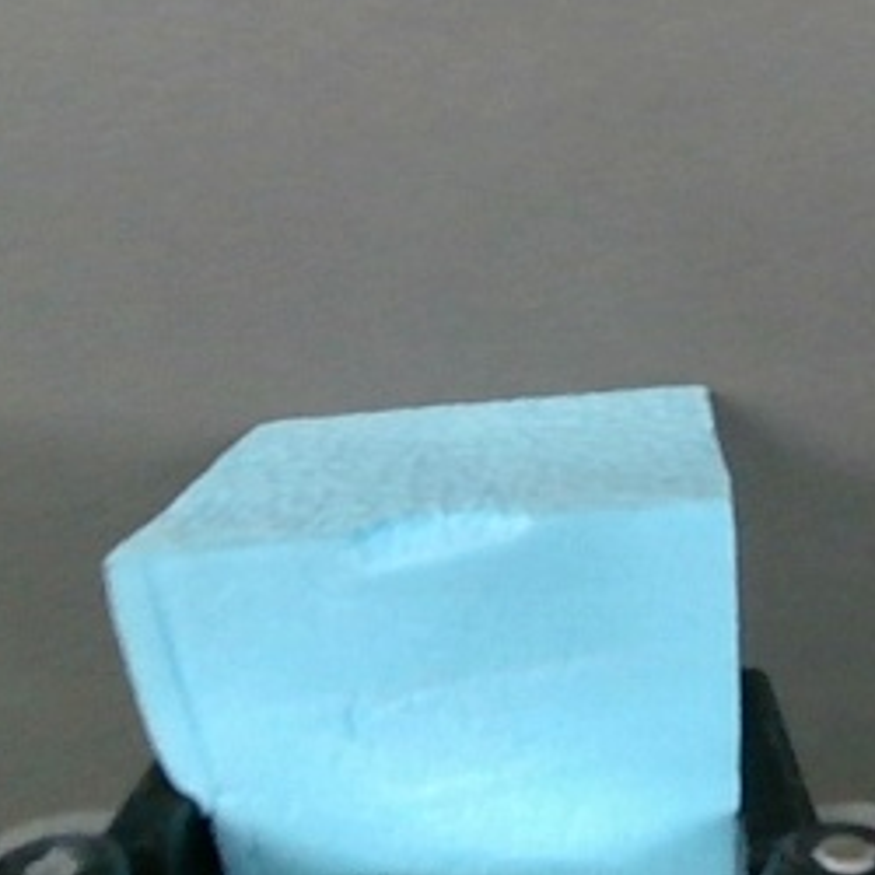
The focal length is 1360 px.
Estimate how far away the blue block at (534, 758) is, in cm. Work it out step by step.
True span ≈ 5.2 cm
Endpoints: (181, 787), (736, 743)
Apparent span = sqrt((736 - 181)^2 + (787 - 743)^2) = 557 px
Depth = focal length * true span / apparent span = 1360 * 5.2 / 557 = 12.7 cm
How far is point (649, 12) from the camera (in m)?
0.18
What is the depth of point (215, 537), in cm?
12.6
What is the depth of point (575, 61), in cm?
17.8
